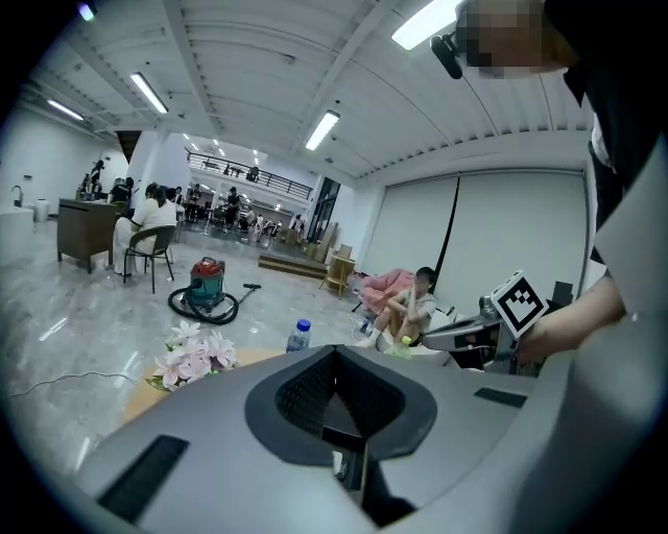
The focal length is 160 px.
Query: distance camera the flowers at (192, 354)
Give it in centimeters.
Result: Approximately 23 cm.
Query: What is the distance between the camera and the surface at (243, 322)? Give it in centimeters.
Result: It's roughly 132 cm from the lens.
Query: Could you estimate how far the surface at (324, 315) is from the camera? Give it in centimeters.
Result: Somewhere near 200 cm.
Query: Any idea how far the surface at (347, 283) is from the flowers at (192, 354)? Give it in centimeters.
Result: 289 cm
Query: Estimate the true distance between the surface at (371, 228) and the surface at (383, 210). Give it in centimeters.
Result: Around 51 cm, point to point.
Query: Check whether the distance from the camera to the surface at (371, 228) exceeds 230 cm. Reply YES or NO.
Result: YES
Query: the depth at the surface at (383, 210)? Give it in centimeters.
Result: Roughly 329 cm.
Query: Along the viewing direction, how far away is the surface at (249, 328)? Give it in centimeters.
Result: 128 cm, roughly.
